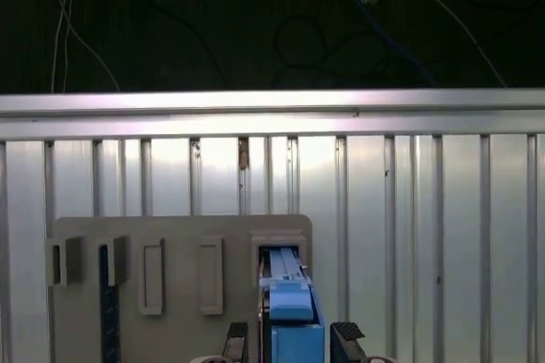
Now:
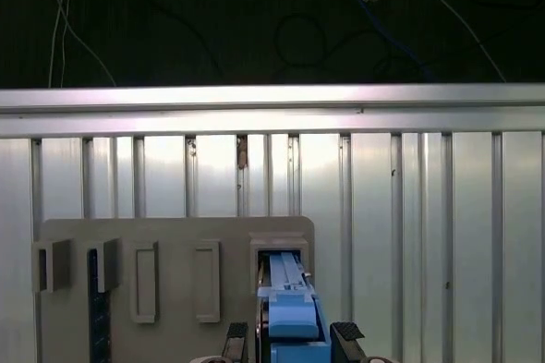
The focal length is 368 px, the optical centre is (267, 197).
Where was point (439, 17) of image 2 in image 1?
[436, 18]
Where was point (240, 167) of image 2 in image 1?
[242, 168]
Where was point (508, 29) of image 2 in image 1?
[505, 30]
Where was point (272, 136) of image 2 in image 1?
[272, 138]
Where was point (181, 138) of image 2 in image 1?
[186, 140]
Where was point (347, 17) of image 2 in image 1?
[346, 18]
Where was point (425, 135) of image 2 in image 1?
[417, 137]
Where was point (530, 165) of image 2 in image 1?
[516, 166]
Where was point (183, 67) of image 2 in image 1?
[184, 69]
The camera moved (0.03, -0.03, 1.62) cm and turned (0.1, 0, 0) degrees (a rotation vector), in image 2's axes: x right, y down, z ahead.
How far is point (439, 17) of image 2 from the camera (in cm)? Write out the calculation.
Match in image 1: (436, 18)
Lens distortion: small
Without the rotation = (436, 18) rotated by (-0.1, 0, 0) degrees = (436, 19)
Parallax in x = 436 - 439 = -3 px, too small to triangulate
Depth ≈ 110.0 cm
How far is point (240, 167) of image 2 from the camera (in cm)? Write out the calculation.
Match in image 1: (242, 168)
Lens distortion: small
Without the rotation = (242, 168) rotated by (-0.1, 0, 0) degrees = (242, 169)
Parallax in x = 242 - 240 = 2 px, too small to triangulate
Depth ≈ 28.7 cm
